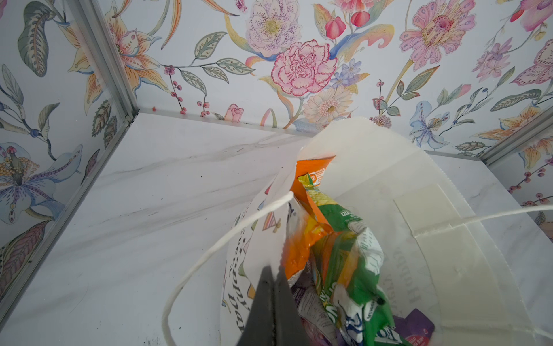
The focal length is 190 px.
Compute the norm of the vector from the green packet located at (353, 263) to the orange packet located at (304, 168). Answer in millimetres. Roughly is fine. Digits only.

88

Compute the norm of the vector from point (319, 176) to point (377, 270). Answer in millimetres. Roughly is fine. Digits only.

105

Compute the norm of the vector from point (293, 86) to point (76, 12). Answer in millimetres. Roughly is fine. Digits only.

445

